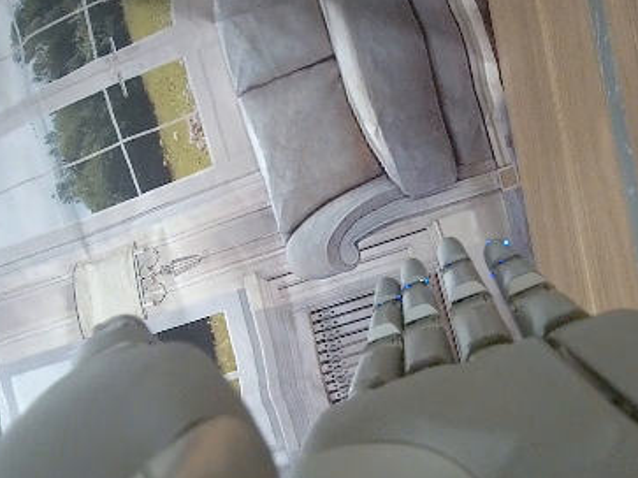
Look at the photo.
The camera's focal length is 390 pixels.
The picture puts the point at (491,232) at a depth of 50cm.
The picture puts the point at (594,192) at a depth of 28cm.
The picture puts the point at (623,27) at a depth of 21cm.
